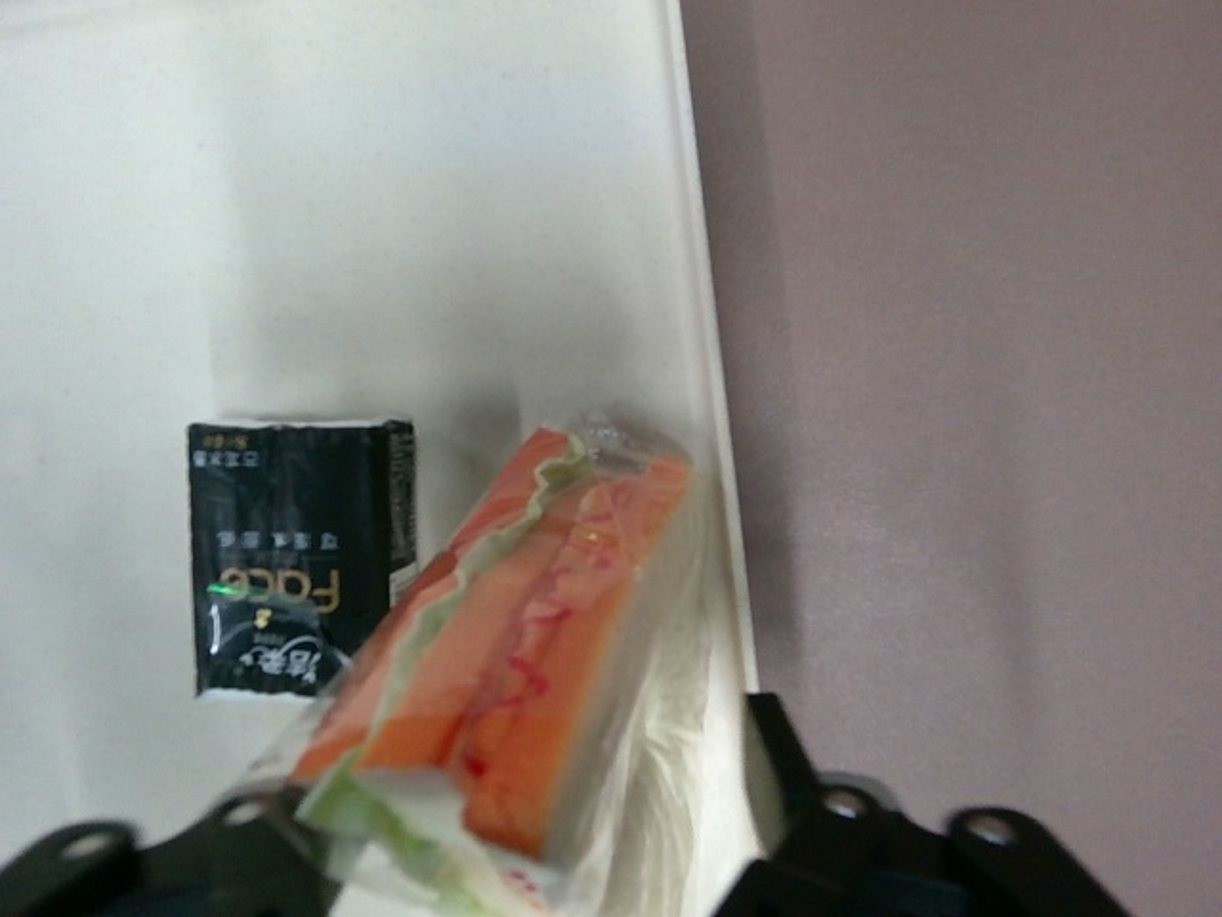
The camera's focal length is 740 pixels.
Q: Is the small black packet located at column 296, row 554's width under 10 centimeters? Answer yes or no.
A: Yes.
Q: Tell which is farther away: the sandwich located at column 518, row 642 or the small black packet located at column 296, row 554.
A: The small black packet.
